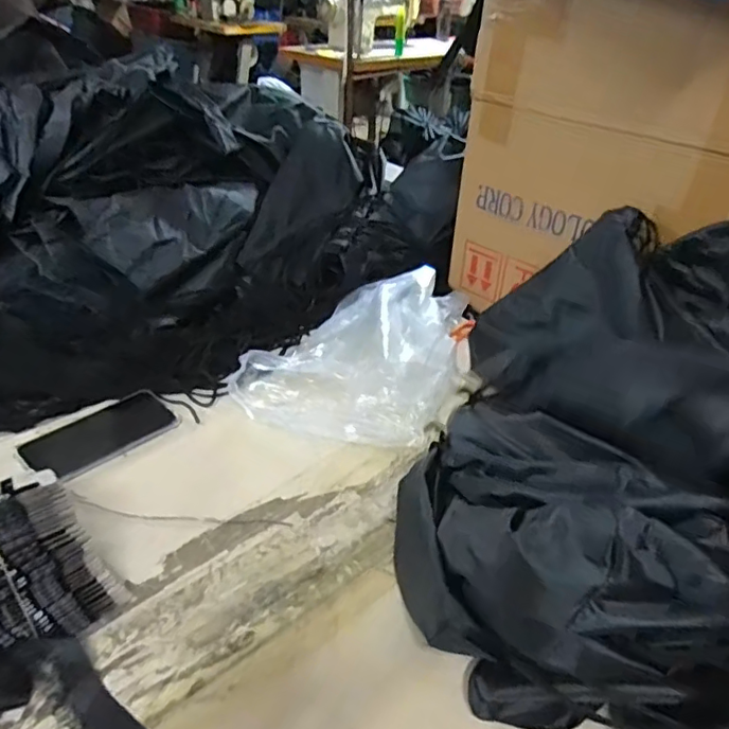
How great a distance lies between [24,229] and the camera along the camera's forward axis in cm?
82.6

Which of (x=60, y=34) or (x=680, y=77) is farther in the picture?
(x=60, y=34)

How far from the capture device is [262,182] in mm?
1031

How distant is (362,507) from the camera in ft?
1.95

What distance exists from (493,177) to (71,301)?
0.57 m

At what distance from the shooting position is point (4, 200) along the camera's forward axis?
850 millimetres

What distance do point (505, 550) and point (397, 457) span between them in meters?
0.28

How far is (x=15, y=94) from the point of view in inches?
43.19

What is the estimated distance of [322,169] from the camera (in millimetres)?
1059

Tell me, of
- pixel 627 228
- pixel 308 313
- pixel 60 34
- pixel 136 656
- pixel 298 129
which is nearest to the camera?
pixel 136 656

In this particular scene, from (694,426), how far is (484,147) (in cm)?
51.8

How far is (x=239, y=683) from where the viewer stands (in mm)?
451

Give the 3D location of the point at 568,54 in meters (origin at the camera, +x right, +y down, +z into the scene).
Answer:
(0.228, -0.346, 0.675)

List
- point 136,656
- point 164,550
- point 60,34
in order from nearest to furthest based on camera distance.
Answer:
1. point 136,656
2. point 164,550
3. point 60,34

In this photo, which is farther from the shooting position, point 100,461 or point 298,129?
point 298,129

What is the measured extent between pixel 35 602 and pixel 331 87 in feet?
7.94

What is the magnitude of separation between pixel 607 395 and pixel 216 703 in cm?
36.2

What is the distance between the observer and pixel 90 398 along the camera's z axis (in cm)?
70.9

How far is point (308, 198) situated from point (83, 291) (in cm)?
42.4

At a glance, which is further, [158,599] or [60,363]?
[60,363]

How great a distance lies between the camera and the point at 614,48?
64.3cm

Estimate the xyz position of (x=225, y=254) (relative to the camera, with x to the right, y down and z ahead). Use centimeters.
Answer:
(-20.6, -16.2, 89.3)

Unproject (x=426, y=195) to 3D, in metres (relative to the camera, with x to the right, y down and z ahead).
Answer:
(0.112, -0.306, 1.095)
